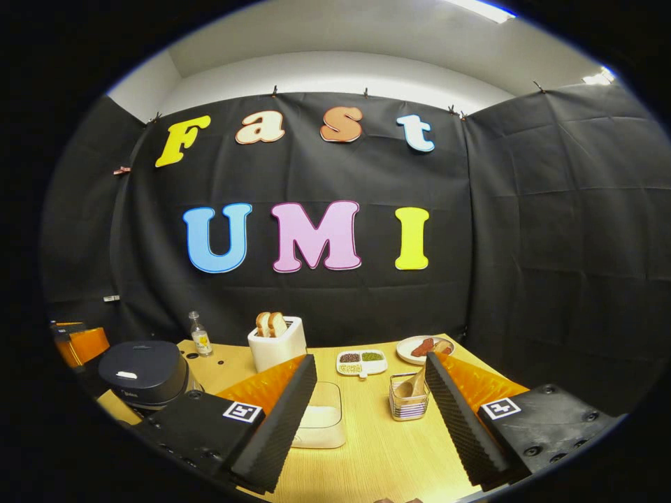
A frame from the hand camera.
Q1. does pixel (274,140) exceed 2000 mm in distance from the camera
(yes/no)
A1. no

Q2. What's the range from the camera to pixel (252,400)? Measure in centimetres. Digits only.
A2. 8.0

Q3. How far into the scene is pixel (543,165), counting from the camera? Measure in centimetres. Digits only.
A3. 69.1

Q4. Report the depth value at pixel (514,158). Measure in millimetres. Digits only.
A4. 865

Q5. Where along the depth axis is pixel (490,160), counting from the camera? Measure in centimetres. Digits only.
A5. 101.2

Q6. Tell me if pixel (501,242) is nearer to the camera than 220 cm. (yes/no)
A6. yes

